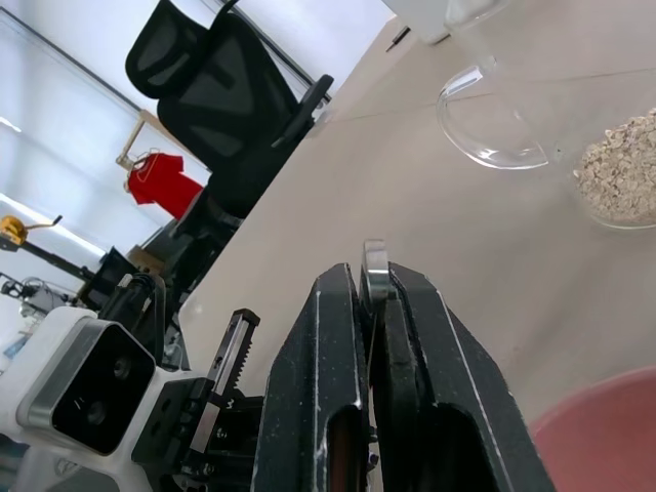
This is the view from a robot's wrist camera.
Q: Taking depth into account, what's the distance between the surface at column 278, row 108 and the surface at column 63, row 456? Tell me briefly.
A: About 103.5cm, straight-line.
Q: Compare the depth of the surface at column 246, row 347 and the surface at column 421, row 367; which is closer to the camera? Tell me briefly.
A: The surface at column 421, row 367 sits closer.
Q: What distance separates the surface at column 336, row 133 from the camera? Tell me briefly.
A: Maybe 59.1cm.
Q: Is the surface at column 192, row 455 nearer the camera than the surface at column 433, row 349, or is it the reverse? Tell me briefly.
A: The surface at column 433, row 349 is nearer the lens.
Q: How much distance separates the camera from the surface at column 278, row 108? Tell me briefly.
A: 108.7cm.
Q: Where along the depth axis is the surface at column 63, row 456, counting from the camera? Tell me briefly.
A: About 15.5cm.
